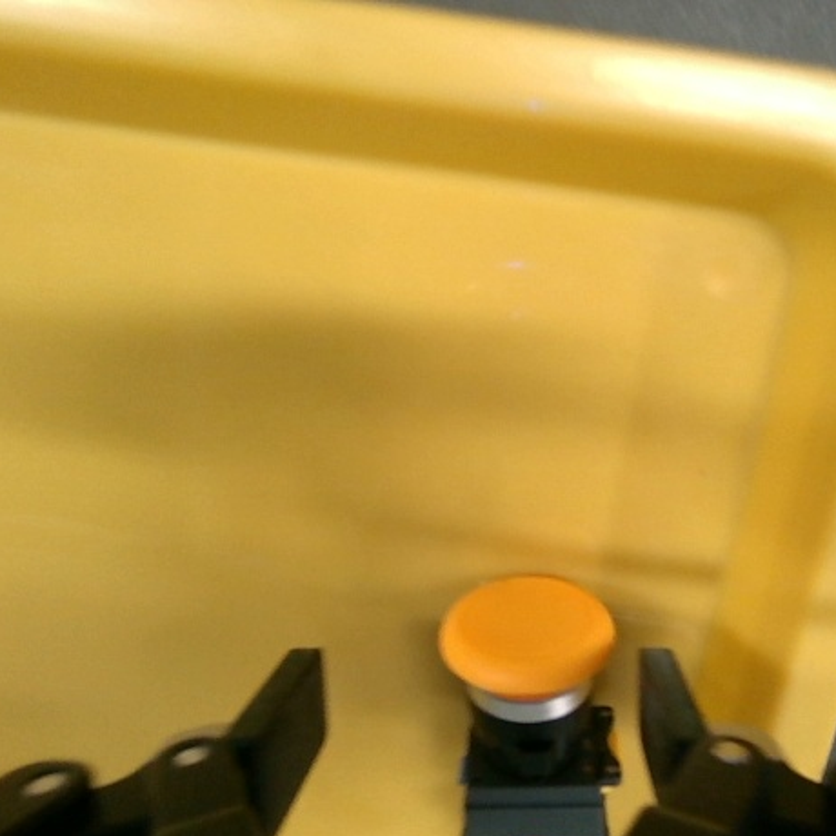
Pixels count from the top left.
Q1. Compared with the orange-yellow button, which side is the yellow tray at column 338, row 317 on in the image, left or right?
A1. left

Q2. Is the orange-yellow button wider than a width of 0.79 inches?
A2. yes

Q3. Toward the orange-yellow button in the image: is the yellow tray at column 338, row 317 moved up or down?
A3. down

